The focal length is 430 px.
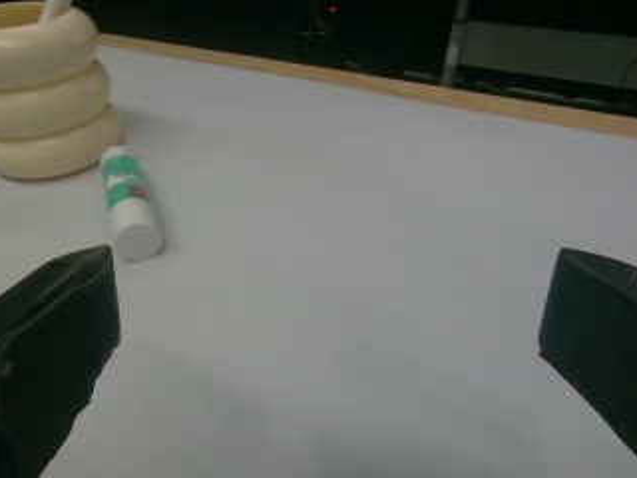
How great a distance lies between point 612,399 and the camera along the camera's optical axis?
7.8cm

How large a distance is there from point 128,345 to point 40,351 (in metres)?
0.144

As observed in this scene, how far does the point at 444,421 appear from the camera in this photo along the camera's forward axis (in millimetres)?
172

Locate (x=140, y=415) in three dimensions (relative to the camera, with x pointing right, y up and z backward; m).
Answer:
(-0.071, -0.070, -0.167)

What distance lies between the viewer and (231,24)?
1508mm

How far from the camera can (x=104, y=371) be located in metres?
0.181

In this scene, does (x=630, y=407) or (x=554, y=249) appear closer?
(x=630, y=407)

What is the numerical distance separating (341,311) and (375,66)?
192.3cm

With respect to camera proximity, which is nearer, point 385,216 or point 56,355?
point 56,355

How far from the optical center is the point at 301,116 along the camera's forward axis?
380mm

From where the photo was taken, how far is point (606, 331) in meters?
0.078

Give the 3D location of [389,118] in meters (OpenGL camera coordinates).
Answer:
(0.060, 0.104, -0.377)

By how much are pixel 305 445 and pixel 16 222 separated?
22.5cm

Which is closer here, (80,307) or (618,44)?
(80,307)

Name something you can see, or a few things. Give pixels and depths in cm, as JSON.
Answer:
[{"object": "glue stick", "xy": [128, 200], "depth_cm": 23.5}]

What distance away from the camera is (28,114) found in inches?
10.15

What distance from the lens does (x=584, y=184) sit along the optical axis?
302 millimetres

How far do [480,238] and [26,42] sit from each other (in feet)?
0.948
